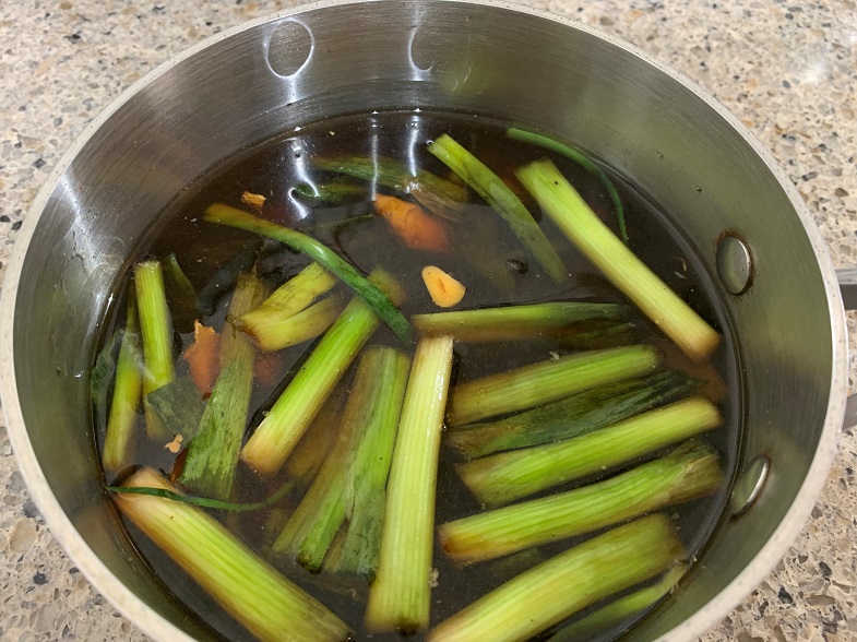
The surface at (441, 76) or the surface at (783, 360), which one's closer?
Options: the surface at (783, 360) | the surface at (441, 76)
the surface at (783, 360)

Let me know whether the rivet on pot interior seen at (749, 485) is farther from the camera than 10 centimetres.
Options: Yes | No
Yes

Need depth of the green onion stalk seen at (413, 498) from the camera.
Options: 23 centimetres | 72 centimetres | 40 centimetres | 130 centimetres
23 centimetres

